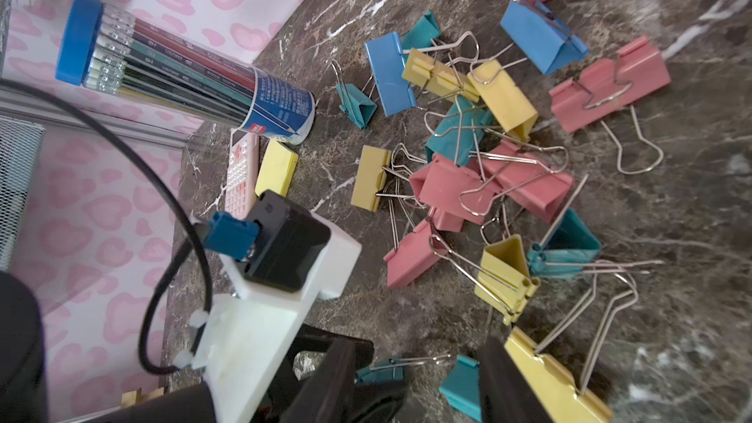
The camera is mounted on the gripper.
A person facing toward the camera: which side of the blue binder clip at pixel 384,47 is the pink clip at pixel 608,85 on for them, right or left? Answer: Left.
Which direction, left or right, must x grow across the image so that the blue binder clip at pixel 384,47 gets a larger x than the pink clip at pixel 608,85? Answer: Left.
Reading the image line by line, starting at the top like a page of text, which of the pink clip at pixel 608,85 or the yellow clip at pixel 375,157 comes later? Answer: The yellow clip.
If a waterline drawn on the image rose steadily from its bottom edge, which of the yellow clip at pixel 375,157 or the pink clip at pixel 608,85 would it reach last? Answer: The pink clip.
